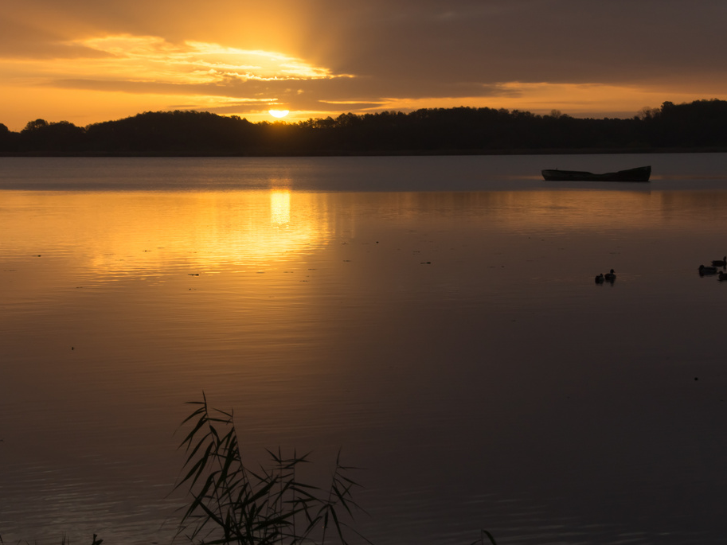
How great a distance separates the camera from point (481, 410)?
14170 mm

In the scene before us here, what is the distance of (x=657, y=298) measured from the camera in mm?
24170

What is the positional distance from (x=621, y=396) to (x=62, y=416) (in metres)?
7.98

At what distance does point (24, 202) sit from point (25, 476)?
2380 inches

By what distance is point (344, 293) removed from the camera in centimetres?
2552

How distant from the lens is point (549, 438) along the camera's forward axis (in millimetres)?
12753

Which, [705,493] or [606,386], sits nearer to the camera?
[705,493]

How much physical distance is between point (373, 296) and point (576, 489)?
14376 millimetres

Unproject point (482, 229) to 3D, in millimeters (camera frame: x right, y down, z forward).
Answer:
(5178, -1865, 44026)

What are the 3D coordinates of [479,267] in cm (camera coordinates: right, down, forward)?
(352, -14, 3056)

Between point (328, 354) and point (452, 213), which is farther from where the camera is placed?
point (452, 213)

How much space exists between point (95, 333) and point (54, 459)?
827 centimetres

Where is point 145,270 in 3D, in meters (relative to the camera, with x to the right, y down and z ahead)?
(-6.54, -0.06, 30.69)

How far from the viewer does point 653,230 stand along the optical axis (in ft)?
142

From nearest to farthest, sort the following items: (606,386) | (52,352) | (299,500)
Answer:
(299,500) → (606,386) → (52,352)

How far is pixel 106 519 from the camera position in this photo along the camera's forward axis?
10.0m

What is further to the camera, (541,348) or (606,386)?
(541,348)

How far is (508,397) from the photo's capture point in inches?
585

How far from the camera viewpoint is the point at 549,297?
24.6 m

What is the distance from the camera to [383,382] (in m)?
15.9

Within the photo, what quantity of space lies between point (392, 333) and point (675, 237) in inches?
926

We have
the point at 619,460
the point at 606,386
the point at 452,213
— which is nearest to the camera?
the point at 619,460

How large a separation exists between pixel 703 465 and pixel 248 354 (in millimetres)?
8868
